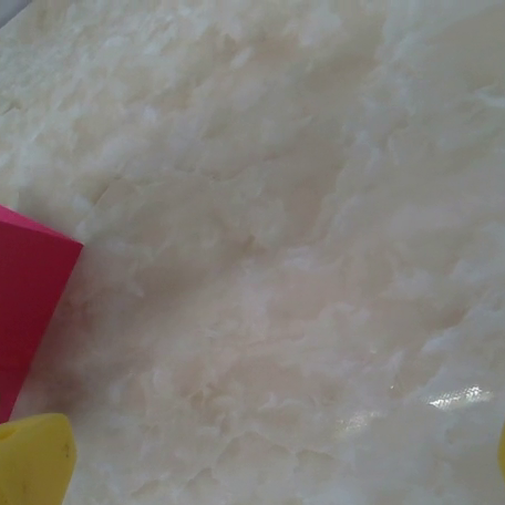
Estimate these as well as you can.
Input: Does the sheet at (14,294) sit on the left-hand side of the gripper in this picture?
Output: yep
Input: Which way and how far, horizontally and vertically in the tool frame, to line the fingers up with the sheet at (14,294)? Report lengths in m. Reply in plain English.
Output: The in-plane displacement from the gripper axis to the sheet at (14,294) amounts to 0.172 m left and 0.061 m down.
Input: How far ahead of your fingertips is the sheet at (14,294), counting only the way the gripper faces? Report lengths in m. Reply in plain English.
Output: The along-axis distance from the fingertips to the sheet at (14,294) works out to 0.173 m.
